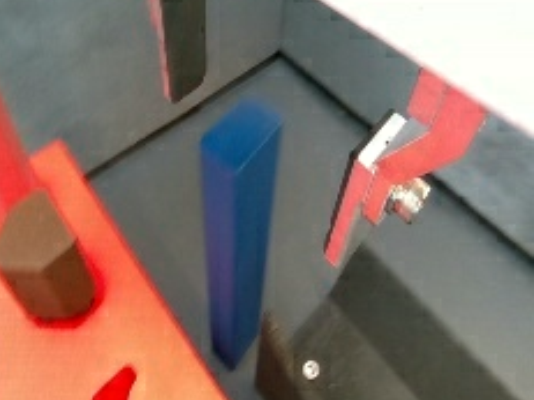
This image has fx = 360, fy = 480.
1. How about the dark brown hexagonal block, does it exceed 0.02 m across? True or false?
true
2. What's the camera's distance to the dark brown hexagonal block? Roughly is fine.
Looks like 0.18 m.
